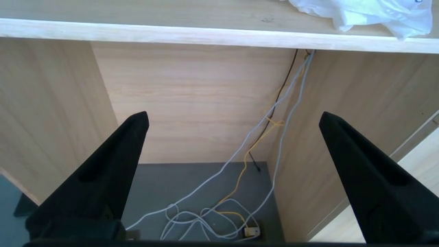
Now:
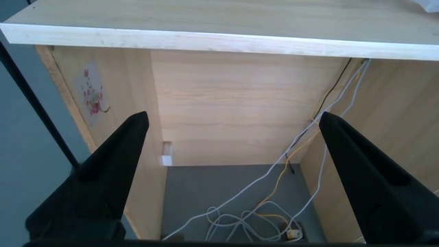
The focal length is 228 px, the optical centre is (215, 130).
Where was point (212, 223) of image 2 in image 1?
[169, 220]
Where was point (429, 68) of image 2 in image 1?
[353, 62]
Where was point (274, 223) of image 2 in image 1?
[232, 220]
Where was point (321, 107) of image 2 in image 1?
[276, 104]
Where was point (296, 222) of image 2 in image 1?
[255, 220]
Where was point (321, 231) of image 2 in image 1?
[280, 229]
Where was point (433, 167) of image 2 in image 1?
hidden
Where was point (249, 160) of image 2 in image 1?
[214, 157]
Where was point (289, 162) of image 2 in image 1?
[253, 160]
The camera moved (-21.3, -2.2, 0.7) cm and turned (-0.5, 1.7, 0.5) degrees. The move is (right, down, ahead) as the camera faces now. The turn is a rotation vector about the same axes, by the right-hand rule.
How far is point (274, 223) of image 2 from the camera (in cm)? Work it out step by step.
Same point in image 1: (232, 220)
Lens distortion: small
Without the rotation = (232, 220) rotated by (0.5, -1.7, -0.5) degrees = (226, 217)
Parallax in x = 226 - 274 = -48 px
Pixels from centre = 226 - 215 = 11 px
Depth = (focal length * move right - pixels from centre * move ahead) / parallax = (228 * (-21.3) - 11 * 0.7) / (-48) = (-4856.4 - 7.7) / (-48) = -4864.1 / (-48) = 101.3 cm
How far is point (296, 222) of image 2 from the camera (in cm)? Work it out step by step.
Same point in image 1: (255, 220)
Lens distortion: small
Without the rotation = (255, 220) rotated by (0.5, -1.7, -0.5) degrees = (249, 217)
Parallax in x = 249 - 296 = -47 px
Pixels from centre = 249 - 215 = 34 px
Depth = (focal length * move right - pixels from centre * move ahead) / parallax = (228 * (-21.3) - 34 * 0.7) / (-47) = (-4856.4 - 23.8) / (-47) = -4880.2 / (-47) = 103.8 cm
